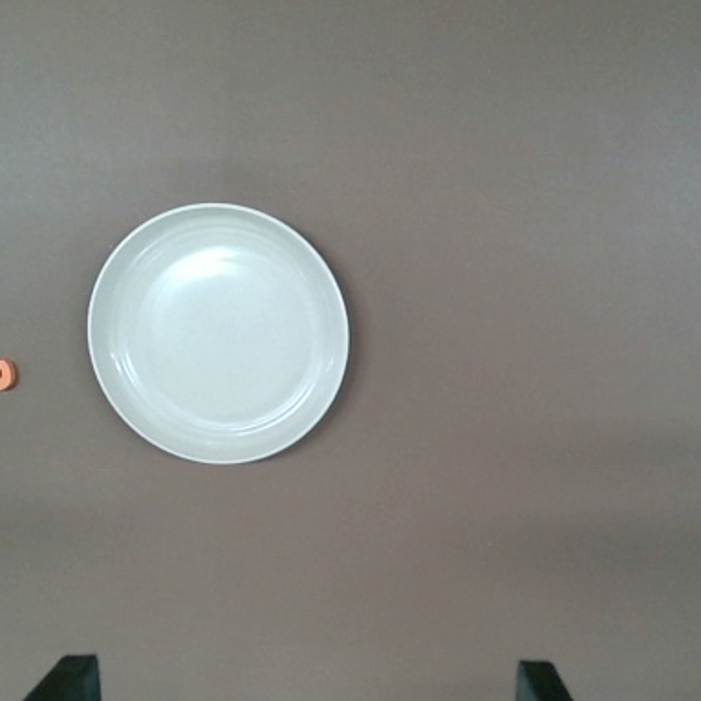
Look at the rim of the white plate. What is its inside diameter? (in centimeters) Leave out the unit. 18.8
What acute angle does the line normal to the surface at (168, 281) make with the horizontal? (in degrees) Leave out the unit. 88
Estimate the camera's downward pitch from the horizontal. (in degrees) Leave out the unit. 84
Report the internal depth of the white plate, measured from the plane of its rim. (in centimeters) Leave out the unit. 1.9
